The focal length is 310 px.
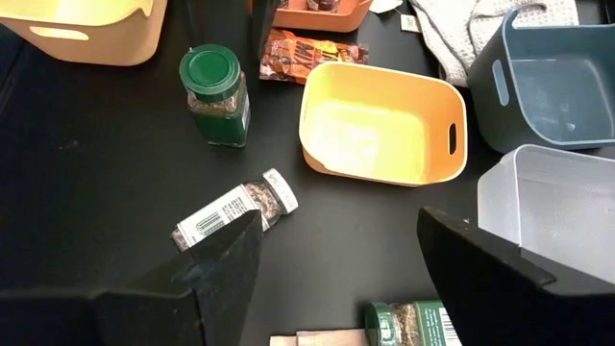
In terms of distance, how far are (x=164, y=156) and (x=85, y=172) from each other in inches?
3.04

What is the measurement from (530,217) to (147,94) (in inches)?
17.24

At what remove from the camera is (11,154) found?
1.000 feet

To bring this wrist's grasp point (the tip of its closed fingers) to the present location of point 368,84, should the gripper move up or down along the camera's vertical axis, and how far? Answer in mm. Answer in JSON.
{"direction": "up", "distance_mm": 109}

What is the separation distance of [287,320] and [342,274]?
6.6cm

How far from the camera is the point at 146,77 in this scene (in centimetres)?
34.4

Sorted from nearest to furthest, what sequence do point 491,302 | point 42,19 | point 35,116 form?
point 491,302 < point 42,19 < point 35,116

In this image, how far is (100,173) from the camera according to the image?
0.31 m

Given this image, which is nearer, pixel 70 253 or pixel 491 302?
pixel 491 302

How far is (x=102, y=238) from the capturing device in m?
0.29

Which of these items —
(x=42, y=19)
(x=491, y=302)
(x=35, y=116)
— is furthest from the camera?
(x=35, y=116)

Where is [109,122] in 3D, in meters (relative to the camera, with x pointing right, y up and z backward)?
(-0.209, 0.053, -0.324)

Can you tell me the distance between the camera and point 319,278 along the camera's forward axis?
0.971 ft

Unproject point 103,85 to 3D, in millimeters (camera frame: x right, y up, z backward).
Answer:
(-223, 96, -337)

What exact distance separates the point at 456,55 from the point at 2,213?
20.20 inches

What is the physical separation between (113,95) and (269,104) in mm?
168

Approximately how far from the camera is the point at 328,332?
279 millimetres

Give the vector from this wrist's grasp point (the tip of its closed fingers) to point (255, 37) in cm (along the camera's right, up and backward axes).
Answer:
(-5.2, 12.5, -13.5)

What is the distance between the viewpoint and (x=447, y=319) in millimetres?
254

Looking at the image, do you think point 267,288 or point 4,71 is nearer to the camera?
point 267,288

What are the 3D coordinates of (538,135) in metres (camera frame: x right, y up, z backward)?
(0.208, 0.033, -0.276)

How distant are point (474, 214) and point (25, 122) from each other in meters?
0.48

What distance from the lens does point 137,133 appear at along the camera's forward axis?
324 millimetres

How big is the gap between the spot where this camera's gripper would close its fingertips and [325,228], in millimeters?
205

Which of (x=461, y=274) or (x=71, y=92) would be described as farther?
(x=71, y=92)

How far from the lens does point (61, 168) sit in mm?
305

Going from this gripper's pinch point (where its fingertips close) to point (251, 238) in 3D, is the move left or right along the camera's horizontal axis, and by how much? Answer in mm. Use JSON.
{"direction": "left", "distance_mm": 27}
